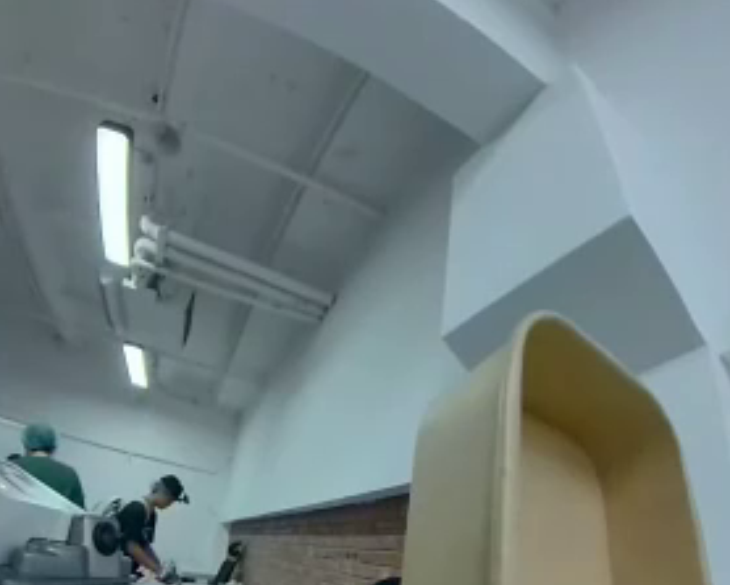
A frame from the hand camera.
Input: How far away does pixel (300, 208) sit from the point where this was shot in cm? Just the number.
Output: 265
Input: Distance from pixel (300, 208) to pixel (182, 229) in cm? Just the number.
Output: 112
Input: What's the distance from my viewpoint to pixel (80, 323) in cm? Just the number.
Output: 464
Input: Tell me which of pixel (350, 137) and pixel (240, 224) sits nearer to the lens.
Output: pixel (350, 137)
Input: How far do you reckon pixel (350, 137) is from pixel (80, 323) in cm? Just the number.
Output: 438
